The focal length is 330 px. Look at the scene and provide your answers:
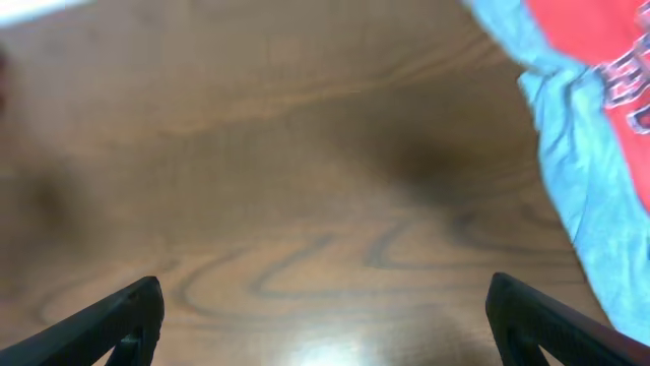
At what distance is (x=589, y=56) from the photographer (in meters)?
0.367

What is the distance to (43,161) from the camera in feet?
1.667

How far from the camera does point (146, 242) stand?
1.395 ft

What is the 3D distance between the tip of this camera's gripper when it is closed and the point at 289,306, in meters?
0.290

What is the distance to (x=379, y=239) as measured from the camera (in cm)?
36.7

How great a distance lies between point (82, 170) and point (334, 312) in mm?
423

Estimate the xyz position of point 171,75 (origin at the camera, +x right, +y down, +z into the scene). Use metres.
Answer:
(-0.235, -0.164, 0.510)

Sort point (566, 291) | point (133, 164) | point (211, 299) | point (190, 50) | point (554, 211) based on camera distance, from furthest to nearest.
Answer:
point (190, 50)
point (133, 164)
point (211, 299)
point (554, 211)
point (566, 291)

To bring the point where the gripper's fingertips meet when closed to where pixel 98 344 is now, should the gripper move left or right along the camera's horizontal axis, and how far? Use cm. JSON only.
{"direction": "left", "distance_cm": 5.0}

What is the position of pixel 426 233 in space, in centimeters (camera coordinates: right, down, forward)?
(11.3, 5.6, 35.9)

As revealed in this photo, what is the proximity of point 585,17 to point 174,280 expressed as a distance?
582 millimetres

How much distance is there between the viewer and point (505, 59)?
405mm

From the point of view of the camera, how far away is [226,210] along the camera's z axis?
416 mm

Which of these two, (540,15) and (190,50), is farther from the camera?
(190,50)

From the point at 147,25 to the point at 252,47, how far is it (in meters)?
0.213

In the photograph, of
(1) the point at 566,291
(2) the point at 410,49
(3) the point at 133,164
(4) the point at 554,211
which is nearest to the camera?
(1) the point at 566,291

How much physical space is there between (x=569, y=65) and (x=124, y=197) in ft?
1.885

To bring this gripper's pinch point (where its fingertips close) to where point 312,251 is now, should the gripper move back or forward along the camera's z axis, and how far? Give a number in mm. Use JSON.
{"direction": "forward", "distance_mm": 283}

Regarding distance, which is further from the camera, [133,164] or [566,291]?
[133,164]

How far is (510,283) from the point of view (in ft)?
0.283

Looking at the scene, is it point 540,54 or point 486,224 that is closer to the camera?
point 486,224

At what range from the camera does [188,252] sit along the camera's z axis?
409 millimetres

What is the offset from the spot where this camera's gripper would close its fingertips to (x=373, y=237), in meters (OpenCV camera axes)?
(0.057, 0.028, 0.274)

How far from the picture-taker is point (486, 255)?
0.339 metres

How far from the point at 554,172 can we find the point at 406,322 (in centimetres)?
22.2

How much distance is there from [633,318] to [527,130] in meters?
0.202

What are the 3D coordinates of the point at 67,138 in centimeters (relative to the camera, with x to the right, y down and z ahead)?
(-40.0, -6.7, 51.2)
